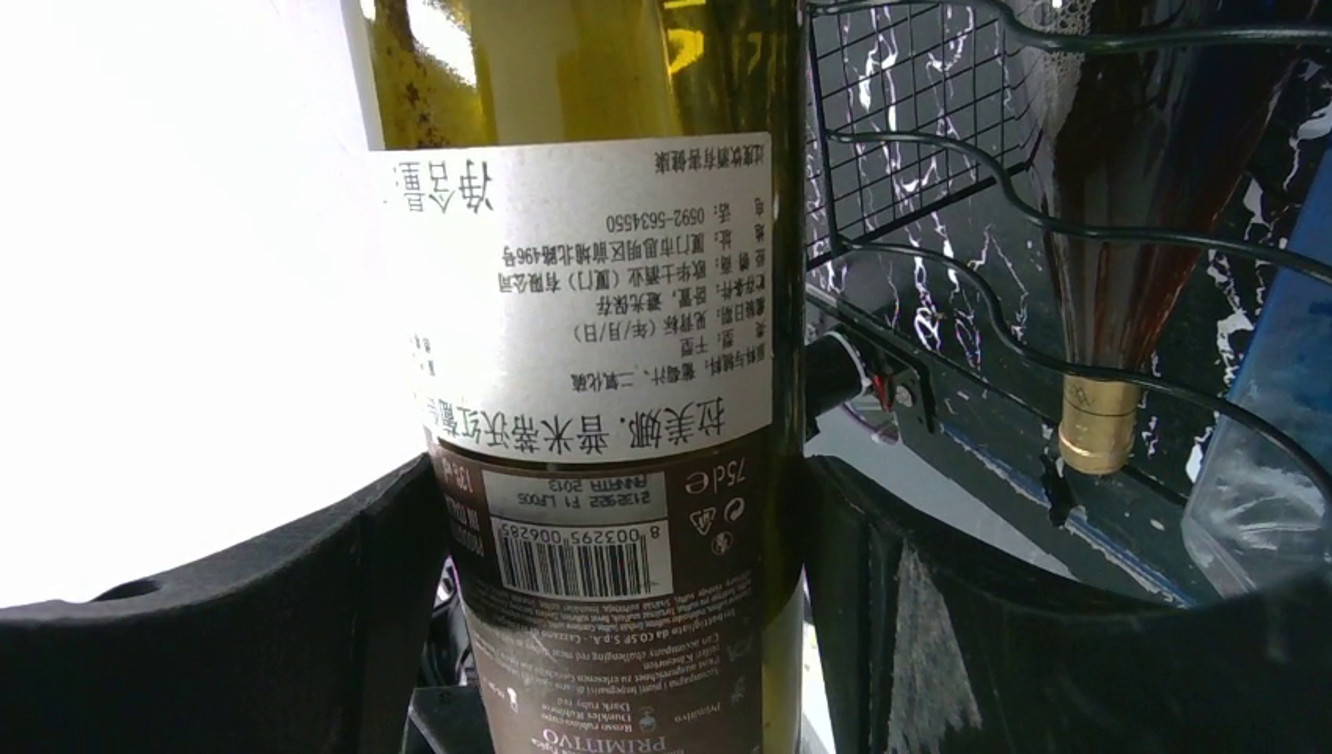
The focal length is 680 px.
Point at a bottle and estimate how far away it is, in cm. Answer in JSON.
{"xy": [589, 164], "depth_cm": 8.6}
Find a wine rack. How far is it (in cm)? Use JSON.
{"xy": [927, 220], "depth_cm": 42.1}
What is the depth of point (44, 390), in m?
0.69
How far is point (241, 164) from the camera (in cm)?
66.1
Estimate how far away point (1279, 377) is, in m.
0.18
